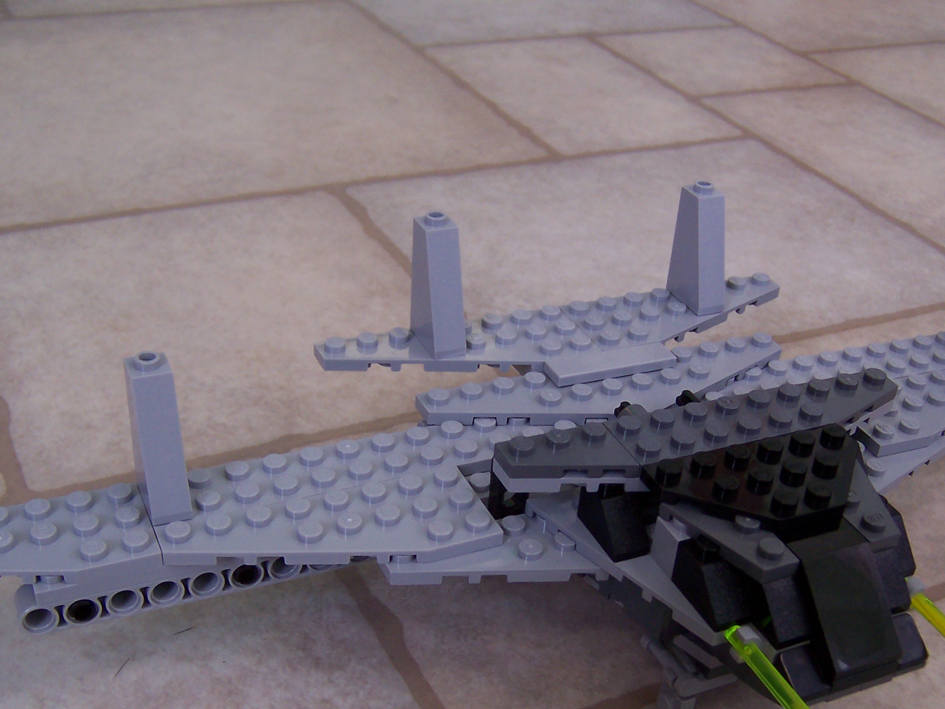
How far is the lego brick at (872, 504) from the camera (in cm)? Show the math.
Endpoints: (852, 472), (898, 544)
True size ≈ 1.7 cm
Size in pixels = √((898 − 852)² + (544 − 472)²) = 85 px
Focal length ≈ 1200 px
Depth = focal length × true size ÷ size in pixels = 1200 × 1.7 ÷ 85 = 24.0 cm
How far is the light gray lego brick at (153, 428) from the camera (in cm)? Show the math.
Endpoints: (143, 352), (168, 523)
True size ≈ 3.3 cm
Size in pixels = √((168 − 143)² + (523 − 352)²) = 173 px
Depth = focal length × true size ÷ size in pixels = 1200 × 3.3 ÷ 173 = 22.9 cm
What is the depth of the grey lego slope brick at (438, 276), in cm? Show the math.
Endpoints: (438, 211), (438, 358)
True size ≈ 3.4 cm
Size in pixels = 358 − 211 = 147 px
Depth = focal length × true size ÷ size in pixels = 1200 × 3.4 ÷ 147 = 27.8 cm
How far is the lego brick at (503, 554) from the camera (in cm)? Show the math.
Endpoints: (381, 569), (596, 565)
True size ≈ 4.3 cm
Size in pixels = √((596 − 381)² + (569 − 565)²) = 215 px
Depth = focal length × true size ÷ size in pixels = 1200 × 4.3 ÷ 215 = 24.0 cm
